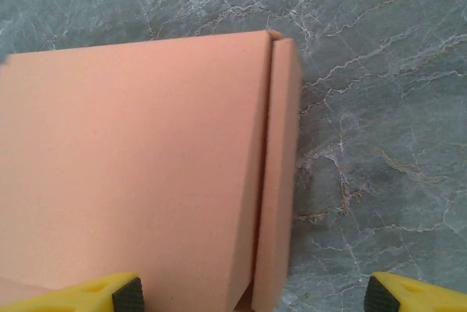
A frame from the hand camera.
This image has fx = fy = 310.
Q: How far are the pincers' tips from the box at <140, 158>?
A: The fingertips are 6.2 centimeters from the box at <140, 158>.
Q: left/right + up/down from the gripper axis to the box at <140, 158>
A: Aligning the claw with the box at <140, 158> in the end effector's frame takes 4.3 centimeters left and 2.6 centimeters up.
